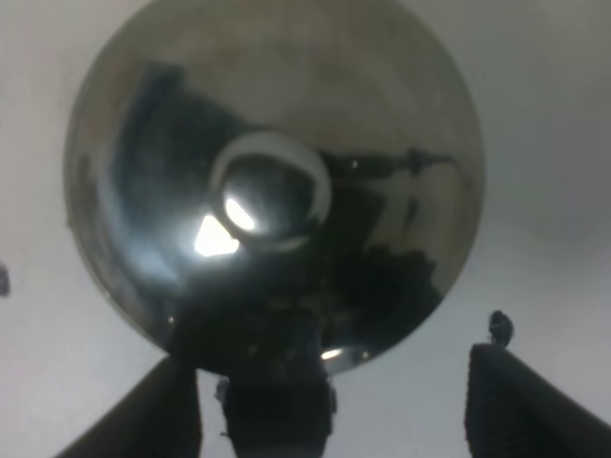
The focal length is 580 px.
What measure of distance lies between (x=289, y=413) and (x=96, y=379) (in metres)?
0.122

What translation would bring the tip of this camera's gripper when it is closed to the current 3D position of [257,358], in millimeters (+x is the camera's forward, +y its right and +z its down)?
(-20, -11, -8)

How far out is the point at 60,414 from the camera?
0.202 meters

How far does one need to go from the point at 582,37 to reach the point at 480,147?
0.152ft

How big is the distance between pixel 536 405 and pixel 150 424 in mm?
59

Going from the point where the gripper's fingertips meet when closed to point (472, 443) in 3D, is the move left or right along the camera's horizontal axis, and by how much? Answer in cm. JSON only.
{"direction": "right", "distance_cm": 3.0}

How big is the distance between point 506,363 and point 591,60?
0.407 feet

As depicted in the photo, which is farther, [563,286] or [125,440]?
[563,286]

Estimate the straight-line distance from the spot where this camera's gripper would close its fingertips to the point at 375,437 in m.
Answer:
0.091

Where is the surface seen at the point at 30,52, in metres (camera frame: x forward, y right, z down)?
(0.191, -0.091, -0.058)

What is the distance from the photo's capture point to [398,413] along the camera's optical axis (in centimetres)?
19.8

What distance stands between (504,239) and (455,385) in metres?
0.052

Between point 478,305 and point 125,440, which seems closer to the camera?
point 125,440

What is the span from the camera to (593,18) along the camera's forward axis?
0.185 metres

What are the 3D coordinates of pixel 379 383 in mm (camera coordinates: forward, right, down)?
(197, 24, 52)

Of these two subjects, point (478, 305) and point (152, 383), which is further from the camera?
point (478, 305)

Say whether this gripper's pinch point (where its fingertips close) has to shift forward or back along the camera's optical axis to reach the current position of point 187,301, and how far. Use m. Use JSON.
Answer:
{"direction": "back", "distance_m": 0.022}

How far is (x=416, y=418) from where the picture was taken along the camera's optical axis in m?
0.198

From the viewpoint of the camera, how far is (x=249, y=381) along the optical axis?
0.101m

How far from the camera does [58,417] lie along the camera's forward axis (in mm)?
202

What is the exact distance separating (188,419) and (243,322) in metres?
0.025

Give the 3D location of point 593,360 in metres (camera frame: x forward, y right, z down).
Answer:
(0.194, 0.094, 0.043)

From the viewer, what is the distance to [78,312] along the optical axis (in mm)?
199

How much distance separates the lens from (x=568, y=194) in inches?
7.48

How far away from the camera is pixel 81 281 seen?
19.8cm
